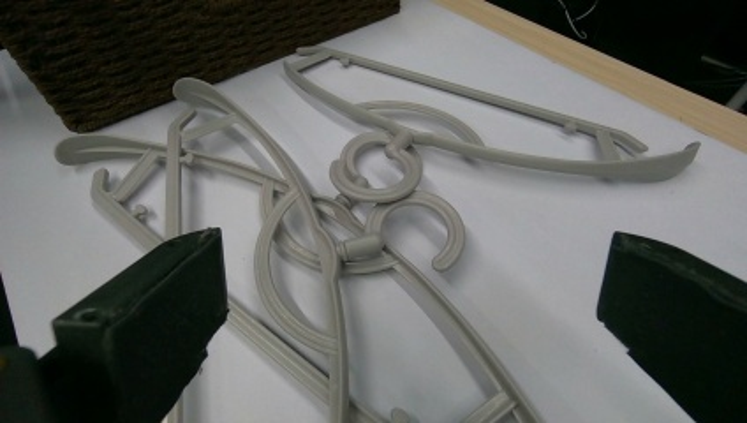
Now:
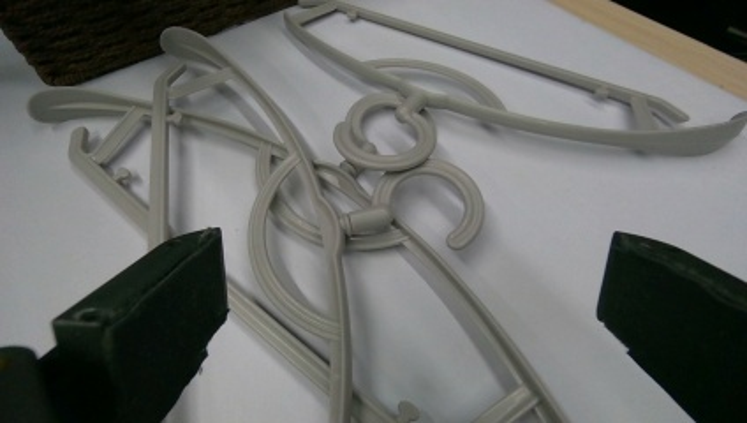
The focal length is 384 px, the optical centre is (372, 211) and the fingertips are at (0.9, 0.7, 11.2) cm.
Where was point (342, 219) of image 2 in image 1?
[338, 246]
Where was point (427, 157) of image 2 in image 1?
[413, 189]
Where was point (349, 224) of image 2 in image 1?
[345, 251]
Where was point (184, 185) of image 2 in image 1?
[195, 220]
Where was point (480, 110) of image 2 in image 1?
[460, 145]
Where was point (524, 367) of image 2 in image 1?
[502, 375]
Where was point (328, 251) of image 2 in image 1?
[326, 275]
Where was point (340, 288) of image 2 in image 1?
[338, 308]
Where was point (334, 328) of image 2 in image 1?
[332, 344]
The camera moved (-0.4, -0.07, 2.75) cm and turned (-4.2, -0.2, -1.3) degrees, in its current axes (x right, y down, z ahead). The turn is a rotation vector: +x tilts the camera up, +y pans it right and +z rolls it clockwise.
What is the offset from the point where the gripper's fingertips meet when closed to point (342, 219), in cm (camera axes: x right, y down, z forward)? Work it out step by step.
Same point in image 1: (338, 246)
Lens distortion: small
Without the rotation = (338, 246) rotated by (4.2, 0.2, 1.3) degrees = (339, 217)
Disparity in x = 339 - 342 = -3 px, too small to triangulate
Estimated depth ≈ 22.0 cm
Right of the camera = (x - centre x) × depth / focal length = (342 - 372) × 22.0 / 384 = -1.7 cm
Down from the camera = (y - centre y) × depth / focal length = (219 - 211) × 22.0 / 384 = 0.5 cm
Offset = (right, down, depth) - fingertips = (-1.7, 0.5, 22.0) - (0.9, 0.7, 11.2) = (-2.6, -0.2, 10.8) cm
If I closed now, would that point be between the fingertips? no
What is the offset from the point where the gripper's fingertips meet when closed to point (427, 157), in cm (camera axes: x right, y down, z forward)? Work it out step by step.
Same point in image 1: (413, 189)
Lens distortion: small, but the parallax is too slight for a reliable depth
Estimated depth ≈ 25.2 cm
Right of the camera = (x - centre x) × depth / focal length = (427 - 372) × 25.2 / 384 = 3.6 cm
Down from the camera = (y - centre y) × depth / focal length = (157 - 211) × 25.2 / 384 = -3.5 cm
Offset = (right, down, depth) - fingertips = (3.6, -3.5, 25.2) - (0.9, 0.7, 11.2) = (2.7, -4.2, 14.0) cm
If I closed now, would that point be between the fingertips? no
